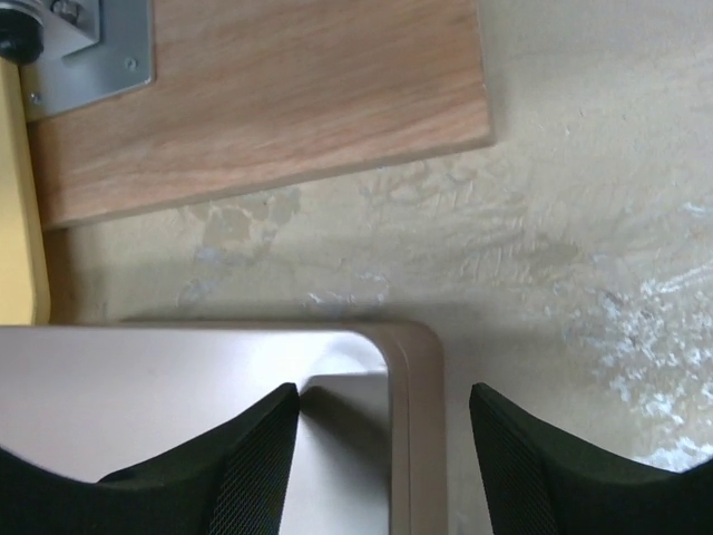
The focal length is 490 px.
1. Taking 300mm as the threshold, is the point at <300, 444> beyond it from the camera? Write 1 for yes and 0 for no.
0
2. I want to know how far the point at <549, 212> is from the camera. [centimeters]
about 19.1cm
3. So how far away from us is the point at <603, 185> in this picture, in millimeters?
about 184mm
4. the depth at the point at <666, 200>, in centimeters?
about 17.4cm
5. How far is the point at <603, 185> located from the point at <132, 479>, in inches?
about 7.2in
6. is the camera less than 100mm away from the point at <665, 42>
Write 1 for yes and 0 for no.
0
